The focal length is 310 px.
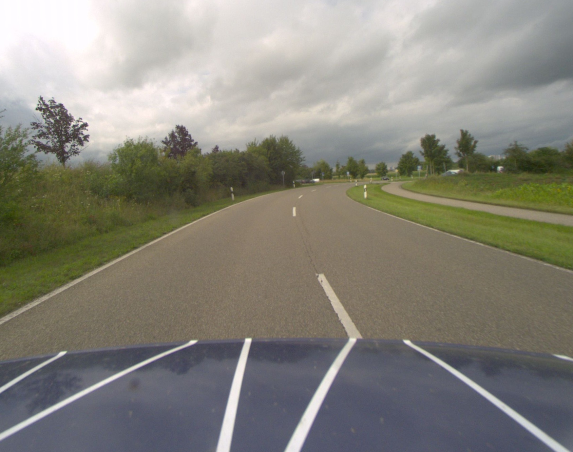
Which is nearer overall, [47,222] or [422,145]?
[47,222]

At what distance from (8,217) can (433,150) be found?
51.1m

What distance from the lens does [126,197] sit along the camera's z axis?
1382 cm

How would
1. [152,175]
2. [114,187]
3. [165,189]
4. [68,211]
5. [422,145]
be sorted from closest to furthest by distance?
1. [68,211]
2. [114,187]
3. [152,175]
4. [165,189]
5. [422,145]

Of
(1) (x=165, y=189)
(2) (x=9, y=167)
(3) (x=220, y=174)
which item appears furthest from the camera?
(3) (x=220, y=174)

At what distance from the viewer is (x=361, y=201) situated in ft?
68.5

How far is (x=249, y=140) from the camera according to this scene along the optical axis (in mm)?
52195

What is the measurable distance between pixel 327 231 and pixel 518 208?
36.0ft

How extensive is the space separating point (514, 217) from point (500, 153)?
5076cm

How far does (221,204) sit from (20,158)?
14.4 m

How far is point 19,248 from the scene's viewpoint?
6617 millimetres

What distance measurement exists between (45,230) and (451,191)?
28.3 meters

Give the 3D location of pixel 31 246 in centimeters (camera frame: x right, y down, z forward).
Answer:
(-603, 51, 671)

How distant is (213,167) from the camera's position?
27.0 m

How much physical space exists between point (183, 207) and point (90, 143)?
327 inches

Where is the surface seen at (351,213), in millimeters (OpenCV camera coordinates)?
(2910, -669, 15065)

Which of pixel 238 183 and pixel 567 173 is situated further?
pixel 567 173

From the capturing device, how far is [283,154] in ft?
173

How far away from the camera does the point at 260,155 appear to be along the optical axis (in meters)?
46.0

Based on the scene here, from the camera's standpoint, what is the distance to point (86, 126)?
17.6 meters

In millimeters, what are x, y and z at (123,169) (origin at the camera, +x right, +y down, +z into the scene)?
(-7992, -2694, 13974)

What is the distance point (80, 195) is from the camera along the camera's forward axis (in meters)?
11.4

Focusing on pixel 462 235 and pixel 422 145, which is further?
pixel 422 145
